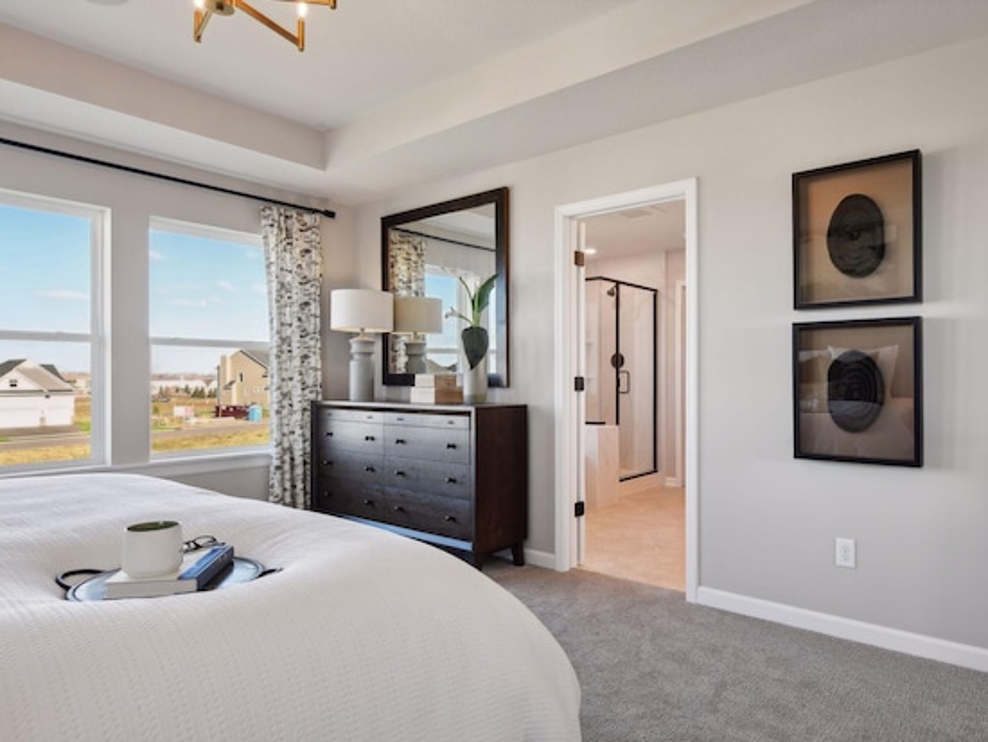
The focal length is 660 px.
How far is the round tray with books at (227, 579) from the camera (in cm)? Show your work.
Opposite edges: (66, 593), (275, 570)
Physical size: about 39.2 cm
Apparent size = sqrt((275 - 66)^2 + (593 - 570)^2) = 210 px
Distance = focal length * physical size / apparent size = 660 * 39.2 / 210 = 123.2 cm
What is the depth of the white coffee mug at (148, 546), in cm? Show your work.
Opposite edges: (122, 552), (183, 552)
Physical size: about 10.7 cm
Apparent size = 183 - 122 = 61 px
Distance = focal length * physical size / apparent size = 660 * 10.7 / 61 = 115.8 cm
